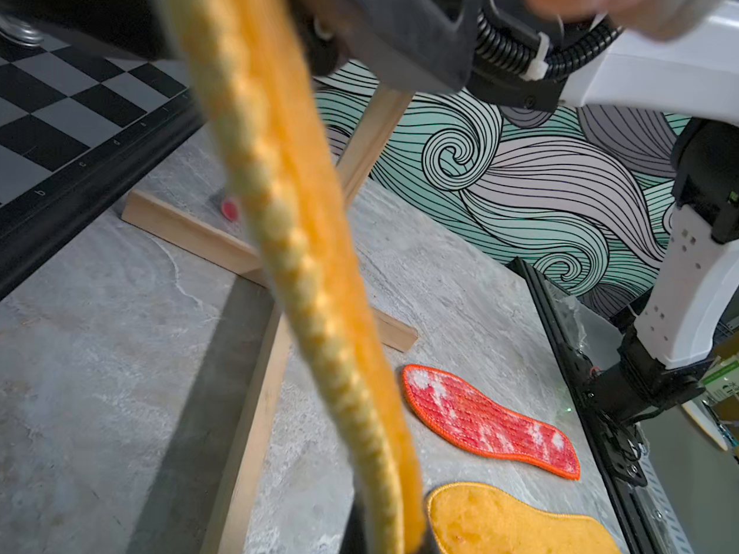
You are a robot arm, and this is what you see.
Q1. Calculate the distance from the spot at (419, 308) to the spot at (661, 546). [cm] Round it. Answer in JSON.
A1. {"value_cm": 37}

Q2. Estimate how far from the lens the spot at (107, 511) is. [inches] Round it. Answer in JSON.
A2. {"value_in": 8}

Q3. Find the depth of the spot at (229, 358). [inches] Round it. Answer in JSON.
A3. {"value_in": 11}

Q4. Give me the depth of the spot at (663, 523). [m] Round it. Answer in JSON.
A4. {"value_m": 0.45}

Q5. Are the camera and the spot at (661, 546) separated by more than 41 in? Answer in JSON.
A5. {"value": false}

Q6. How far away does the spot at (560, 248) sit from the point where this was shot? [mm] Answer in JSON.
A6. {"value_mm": 771}

